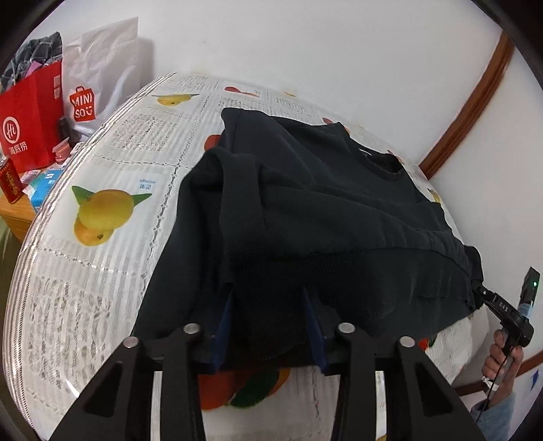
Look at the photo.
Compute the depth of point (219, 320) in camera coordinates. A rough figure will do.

3 inches

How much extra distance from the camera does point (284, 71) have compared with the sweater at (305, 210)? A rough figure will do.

11 inches

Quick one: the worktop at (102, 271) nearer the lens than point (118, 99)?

Yes

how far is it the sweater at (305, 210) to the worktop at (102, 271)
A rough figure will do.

6 inches

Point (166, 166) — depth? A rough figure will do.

7 inches

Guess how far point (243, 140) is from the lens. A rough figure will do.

9 inches

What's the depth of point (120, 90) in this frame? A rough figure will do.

12 inches

